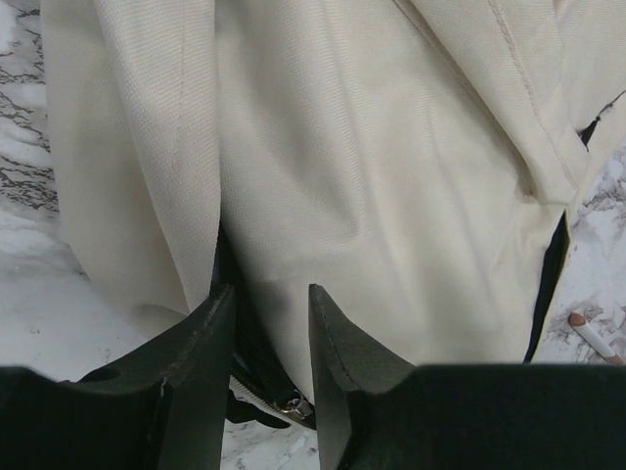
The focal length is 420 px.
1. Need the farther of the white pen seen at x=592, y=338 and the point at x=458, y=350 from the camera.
The white pen seen at x=592, y=338.
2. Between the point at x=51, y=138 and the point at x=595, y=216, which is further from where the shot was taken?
The point at x=595, y=216.
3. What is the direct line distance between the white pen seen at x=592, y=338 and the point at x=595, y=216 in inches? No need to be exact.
5 in.
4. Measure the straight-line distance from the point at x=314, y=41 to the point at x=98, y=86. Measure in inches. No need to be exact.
3 in.
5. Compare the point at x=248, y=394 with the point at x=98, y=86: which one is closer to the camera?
The point at x=98, y=86.
